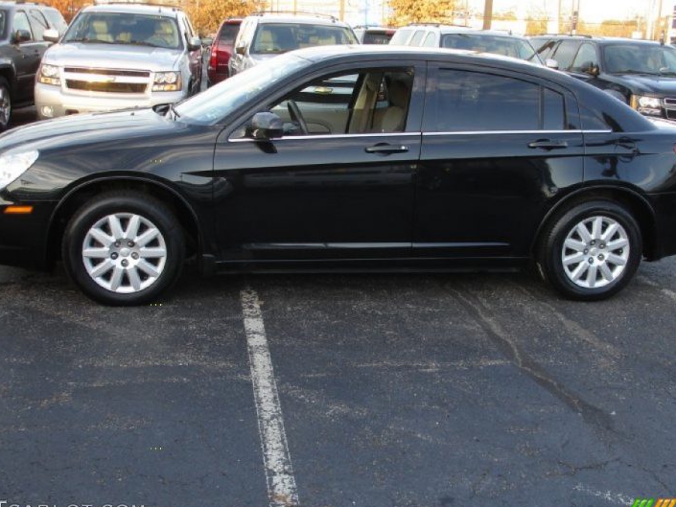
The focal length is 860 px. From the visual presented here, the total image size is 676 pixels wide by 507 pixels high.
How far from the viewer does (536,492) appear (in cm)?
365

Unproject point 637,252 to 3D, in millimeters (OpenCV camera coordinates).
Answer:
(2149, -7, 6149)

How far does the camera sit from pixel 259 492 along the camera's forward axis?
139 inches

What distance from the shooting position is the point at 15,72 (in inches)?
520

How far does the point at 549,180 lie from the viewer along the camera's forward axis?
5.92 meters

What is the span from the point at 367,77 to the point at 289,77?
23.5 inches

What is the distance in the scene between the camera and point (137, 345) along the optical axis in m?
5.00

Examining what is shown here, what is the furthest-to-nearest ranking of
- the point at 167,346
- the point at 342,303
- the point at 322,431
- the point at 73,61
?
the point at 73,61 → the point at 342,303 → the point at 167,346 → the point at 322,431

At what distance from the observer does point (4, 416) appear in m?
4.07

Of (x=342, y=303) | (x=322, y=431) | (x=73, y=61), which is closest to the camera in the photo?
(x=322, y=431)

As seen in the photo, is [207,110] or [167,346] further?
[207,110]

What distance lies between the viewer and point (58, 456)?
373 centimetres

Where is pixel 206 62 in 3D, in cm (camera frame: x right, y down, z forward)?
(-392, -570, 2565)

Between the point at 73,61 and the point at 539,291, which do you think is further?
the point at 73,61

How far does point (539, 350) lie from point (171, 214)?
8.17 feet

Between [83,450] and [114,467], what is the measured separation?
214 millimetres

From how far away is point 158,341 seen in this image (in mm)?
5074

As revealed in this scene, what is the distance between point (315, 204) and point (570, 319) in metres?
1.90

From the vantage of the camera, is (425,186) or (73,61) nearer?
(425,186)

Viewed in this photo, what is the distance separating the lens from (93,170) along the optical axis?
5.41 metres

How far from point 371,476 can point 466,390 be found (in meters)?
1.09

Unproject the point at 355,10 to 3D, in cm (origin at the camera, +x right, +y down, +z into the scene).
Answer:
(125, -1757, 6192)

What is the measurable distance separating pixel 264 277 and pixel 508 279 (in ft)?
6.22
